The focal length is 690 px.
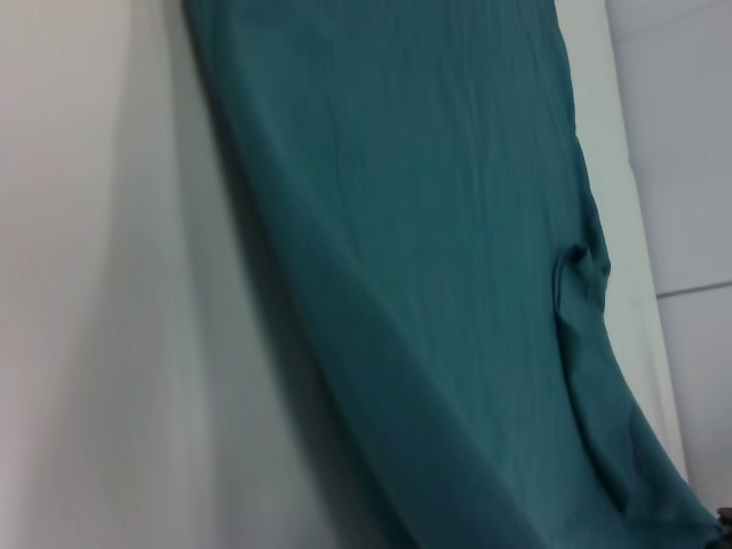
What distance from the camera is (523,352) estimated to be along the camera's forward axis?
443mm

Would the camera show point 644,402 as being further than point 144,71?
Yes

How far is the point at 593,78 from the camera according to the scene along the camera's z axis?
0.845 m

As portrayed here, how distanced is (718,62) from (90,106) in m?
0.955

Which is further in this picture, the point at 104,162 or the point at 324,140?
the point at 324,140

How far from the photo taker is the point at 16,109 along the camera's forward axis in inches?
6.83

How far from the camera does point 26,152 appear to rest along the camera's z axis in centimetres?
17.5

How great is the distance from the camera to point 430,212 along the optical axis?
368 millimetres

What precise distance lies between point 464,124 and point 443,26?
0.200 ft

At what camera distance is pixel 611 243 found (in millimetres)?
741

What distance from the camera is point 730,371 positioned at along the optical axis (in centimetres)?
85.7

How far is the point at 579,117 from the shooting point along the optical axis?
0.731 meters

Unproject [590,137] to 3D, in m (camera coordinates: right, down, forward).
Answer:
(0.251, -0.153, 0.759)

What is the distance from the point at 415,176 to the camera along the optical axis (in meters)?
0.362

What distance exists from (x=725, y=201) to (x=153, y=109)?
2.841 ft

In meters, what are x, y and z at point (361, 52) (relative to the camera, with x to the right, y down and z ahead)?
(0.002, -0.109, 0.336)

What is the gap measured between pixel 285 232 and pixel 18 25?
11.1 cm

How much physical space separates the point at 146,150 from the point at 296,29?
0.109 m

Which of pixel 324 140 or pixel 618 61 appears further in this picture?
pixel 618 61

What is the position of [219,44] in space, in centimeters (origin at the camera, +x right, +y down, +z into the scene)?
(-4.8, -8.2, 24.4)

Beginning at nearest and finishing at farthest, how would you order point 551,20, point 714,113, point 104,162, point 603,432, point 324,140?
point 104,162
point 324,140
point 603,432
point 551,20
point 714,113

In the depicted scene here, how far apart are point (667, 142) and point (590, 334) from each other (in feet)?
1.637

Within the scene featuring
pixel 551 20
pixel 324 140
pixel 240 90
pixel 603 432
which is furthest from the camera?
pixel 551 20
